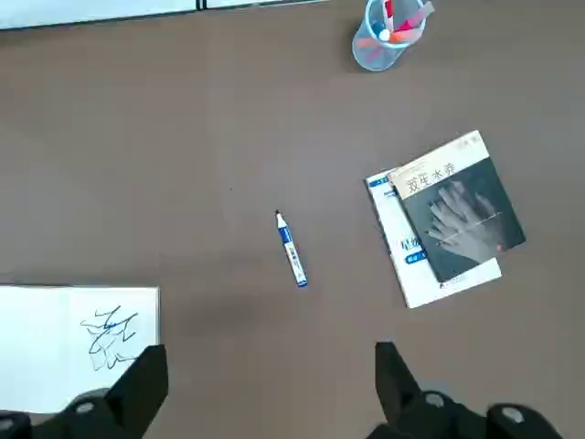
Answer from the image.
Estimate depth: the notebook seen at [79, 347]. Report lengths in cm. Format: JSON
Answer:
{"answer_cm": 59.5}
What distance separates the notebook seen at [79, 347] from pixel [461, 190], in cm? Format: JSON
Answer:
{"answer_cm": 69.8}
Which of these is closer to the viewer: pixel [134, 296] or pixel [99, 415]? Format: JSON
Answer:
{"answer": "pixel [99, 415]"}
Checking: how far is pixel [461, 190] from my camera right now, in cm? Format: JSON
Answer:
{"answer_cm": 59.1}
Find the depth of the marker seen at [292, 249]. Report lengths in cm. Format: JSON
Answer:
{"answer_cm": 59.8}
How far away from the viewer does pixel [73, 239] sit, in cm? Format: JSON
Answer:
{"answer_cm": 59.8}
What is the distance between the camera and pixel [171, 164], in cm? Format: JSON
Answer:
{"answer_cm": 60.0}
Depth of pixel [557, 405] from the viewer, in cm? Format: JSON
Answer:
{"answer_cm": 63.4}
